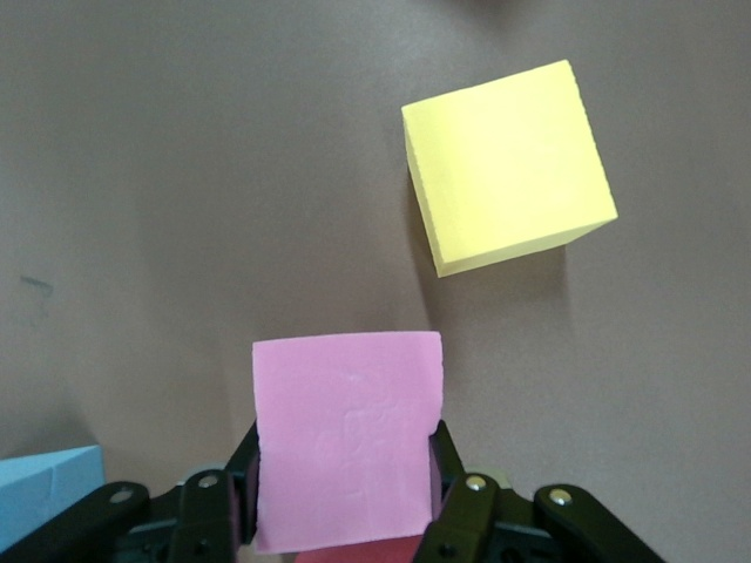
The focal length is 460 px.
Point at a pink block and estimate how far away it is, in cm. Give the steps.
Pixel: (347, 404)
Opposite edges: (259, 443), (427, 440)
Span in pixels = √((427 − 259)² + (443 − 440)²) = 168 px
Real span ≈ 5.1 cm
Distance = focal length × real span / span in pixels = 460 × 5.1 / 168 = 14.0 cm
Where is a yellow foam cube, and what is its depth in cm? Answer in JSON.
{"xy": [509, 181], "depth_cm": 15.9}
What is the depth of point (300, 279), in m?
0.23
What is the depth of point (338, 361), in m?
0.14
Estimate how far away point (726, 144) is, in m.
0.21
